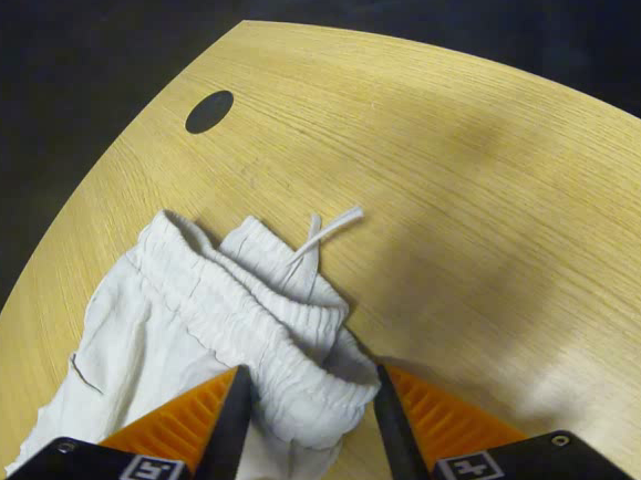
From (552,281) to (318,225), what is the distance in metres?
0.132

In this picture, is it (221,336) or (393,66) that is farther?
(393,66)

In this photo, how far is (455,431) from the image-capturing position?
86 millimetres

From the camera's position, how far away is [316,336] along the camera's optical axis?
0.494ft

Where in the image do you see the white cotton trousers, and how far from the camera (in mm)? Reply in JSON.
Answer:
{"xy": [198, 348], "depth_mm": 167}

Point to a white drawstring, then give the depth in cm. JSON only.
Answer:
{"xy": [328, 230], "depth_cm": 19.4}

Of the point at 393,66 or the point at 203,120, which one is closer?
the point at 393,66

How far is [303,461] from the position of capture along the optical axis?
129 millimetres

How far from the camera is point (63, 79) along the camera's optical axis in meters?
0.293

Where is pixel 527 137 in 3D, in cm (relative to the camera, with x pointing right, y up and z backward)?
(12.1, 6.5, -17.2)

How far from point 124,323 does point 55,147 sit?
1.049 ft

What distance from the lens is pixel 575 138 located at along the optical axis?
0.516ft

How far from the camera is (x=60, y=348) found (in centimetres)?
26.5

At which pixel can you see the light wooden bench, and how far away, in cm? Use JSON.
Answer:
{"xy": [536, 238], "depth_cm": 14.9}

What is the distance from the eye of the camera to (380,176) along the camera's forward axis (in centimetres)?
20.4

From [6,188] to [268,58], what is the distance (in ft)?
1.245

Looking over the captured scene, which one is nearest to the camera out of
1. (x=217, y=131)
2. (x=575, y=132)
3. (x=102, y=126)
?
(x=575, y=132)

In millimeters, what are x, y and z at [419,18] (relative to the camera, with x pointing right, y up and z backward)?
(156, 380, -424)

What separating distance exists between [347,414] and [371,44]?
0.316 metres

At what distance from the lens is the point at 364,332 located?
166 millimetres
